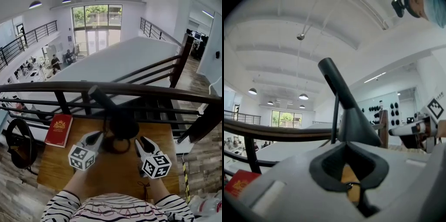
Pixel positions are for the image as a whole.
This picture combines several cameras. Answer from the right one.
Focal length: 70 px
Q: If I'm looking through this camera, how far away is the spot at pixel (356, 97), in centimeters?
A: 489.6
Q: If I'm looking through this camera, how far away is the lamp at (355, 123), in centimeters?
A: 18.6
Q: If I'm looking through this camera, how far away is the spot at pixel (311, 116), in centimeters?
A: 751.9
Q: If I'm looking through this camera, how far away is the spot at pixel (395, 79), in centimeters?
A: 239.0
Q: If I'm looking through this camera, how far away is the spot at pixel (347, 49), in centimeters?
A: 214.8
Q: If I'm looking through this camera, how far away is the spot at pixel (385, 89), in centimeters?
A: 294.3
